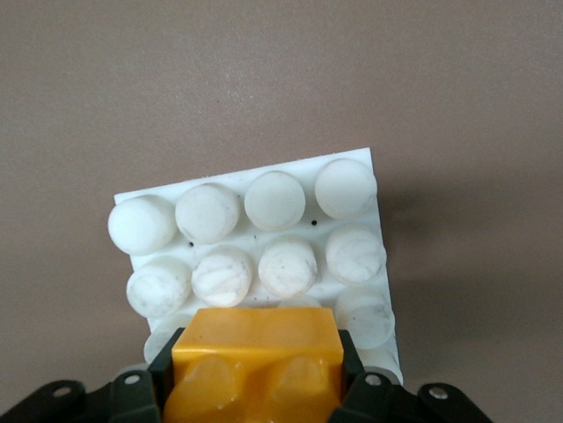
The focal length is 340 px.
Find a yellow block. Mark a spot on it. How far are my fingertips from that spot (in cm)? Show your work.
Where the fingertips would meet: at (262, 344), depth ~ 16.4 cm
Yellow block: at (251, 365), depth ~ 11.4 cm
Forward = object depth - fingertip depth = 11.4 - 16.4 = -5.0 cm
Right of the fingertips ~ -0.1 cm
Down from the fingertips ~ -1.2 cm
Distance = sqrt(forward**2 + right**2 + down**2) = sqrt((-5.0)**2 + (-0.1)**2 + (-1.2)**2) = 5.1 cm
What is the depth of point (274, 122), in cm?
16.0
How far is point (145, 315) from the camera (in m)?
0.159
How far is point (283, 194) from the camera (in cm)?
15.1
